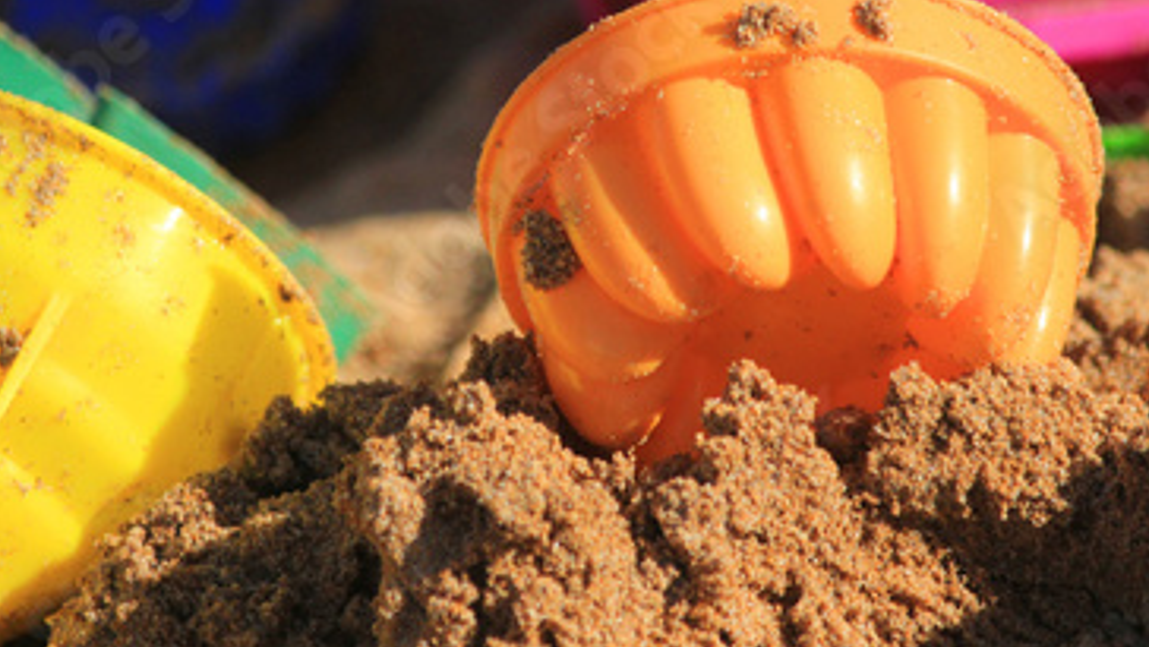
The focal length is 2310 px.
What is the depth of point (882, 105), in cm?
31.3
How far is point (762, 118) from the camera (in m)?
0.31
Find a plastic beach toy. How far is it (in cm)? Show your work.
Location: (787, 194)
Edge pixels: (490, 244), (1096, 149)
Apparent size = sqrt((1096 - 490)^2 + (244 - 149)^2) = 613 px
Real size: about 8.3 cm
Depth = focal length * real size / apparent size = 2310 * 8.3 / 613 = 31.3 cm
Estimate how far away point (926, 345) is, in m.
0.32
